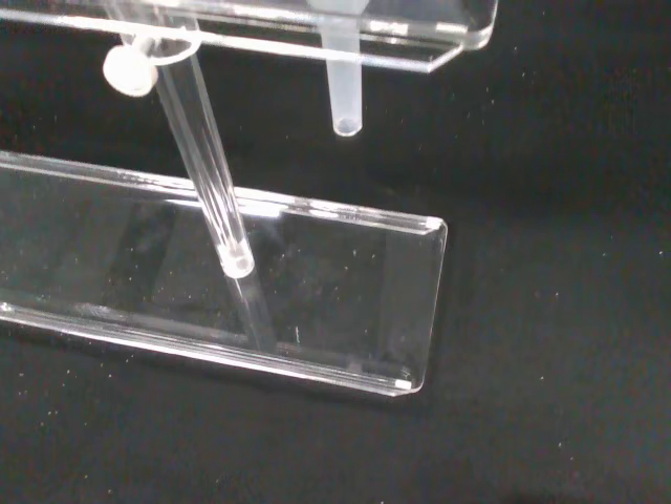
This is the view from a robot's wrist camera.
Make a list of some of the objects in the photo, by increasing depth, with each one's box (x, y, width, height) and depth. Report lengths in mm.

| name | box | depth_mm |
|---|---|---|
| translucent white tube | [308, 0, 61, 136] | 199 |
| clear plastic tube | [156, 55, 99, 223] | 214 |
| clear acrylic rack | [0, 0, 497, 396] | 324 |

